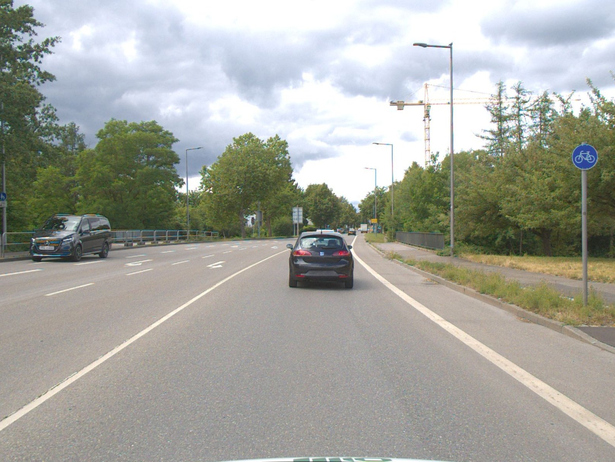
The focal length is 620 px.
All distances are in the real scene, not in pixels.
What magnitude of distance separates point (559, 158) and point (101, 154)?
43.6 m

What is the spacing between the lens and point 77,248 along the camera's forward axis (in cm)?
2623

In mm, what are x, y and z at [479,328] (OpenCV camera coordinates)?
(2642, 1433, 9559)

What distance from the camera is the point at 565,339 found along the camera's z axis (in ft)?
28.5

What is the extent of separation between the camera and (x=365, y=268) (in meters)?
23.6

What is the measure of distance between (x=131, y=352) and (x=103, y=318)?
9.62 ft

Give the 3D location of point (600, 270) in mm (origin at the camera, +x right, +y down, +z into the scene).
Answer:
(9129, 1162, 19300)

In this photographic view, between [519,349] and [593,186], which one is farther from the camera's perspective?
[593,186]

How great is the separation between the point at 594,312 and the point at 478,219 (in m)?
23.5

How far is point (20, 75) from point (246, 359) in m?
27.0

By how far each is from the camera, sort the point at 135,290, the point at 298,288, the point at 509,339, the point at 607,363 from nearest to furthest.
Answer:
1. the point at 607,363
2. the point at 509,339
3. the point at 135,290
4. the point at 298,288

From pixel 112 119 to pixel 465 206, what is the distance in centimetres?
4225

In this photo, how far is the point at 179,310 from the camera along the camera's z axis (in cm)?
1103

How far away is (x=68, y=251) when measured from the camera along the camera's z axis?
85.2ft

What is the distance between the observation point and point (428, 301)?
13.1 m

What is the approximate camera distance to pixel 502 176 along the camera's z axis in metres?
30.0

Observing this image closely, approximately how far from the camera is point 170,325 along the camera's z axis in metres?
9.43

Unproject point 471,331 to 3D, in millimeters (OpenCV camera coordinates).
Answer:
(2474, 1442, 9378)

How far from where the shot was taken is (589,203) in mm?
26608

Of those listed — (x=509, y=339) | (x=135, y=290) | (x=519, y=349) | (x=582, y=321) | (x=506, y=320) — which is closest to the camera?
(x=519, y=349)

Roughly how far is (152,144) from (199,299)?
165ft

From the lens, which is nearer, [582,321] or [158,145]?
[582,321]

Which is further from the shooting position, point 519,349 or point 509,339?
point 509,339
